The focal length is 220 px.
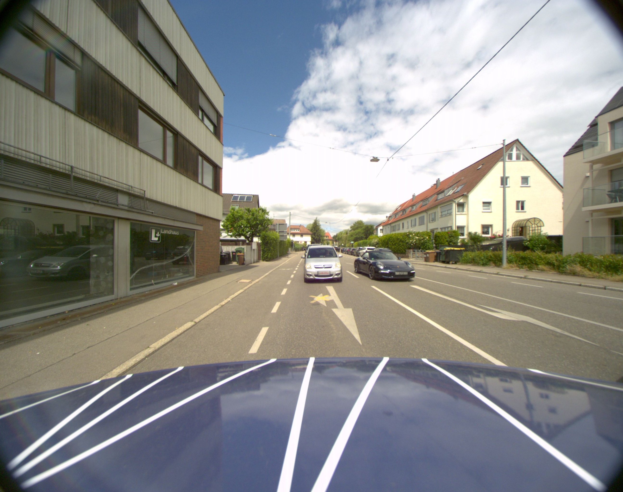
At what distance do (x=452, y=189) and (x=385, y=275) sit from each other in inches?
1203

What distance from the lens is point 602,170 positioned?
12682 millimetres

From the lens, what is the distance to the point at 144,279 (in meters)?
9.87

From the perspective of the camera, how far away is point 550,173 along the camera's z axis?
1009 inches

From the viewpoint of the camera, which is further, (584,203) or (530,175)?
(530,175)

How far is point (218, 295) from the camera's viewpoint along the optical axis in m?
7.60

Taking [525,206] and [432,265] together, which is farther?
[525,206]

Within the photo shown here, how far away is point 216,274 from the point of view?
1229 centimetres

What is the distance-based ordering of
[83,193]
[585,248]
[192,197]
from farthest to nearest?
[585,248]
[192,197]
[83,193]

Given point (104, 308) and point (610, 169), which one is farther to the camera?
point (610, 169)

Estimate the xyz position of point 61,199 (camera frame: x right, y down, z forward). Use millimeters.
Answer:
(-5282, -1038, 4593)

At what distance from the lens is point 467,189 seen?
27.1m

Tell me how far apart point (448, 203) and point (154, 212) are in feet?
102

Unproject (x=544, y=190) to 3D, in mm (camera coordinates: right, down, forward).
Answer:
(27349, -6795, 25867)

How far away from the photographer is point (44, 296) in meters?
6.63

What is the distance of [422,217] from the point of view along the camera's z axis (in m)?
38.6

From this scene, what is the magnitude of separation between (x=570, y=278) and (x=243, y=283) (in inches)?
601

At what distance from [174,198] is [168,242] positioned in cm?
522

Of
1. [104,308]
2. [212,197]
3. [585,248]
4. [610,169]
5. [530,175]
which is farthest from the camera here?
[530,175]

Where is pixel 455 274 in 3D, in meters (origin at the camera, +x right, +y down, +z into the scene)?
(8.25, 1.52, 12.61)

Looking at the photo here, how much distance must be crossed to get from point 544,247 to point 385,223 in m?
42.5

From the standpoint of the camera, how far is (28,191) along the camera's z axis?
166 inches

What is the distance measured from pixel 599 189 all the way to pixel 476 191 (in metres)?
14.0
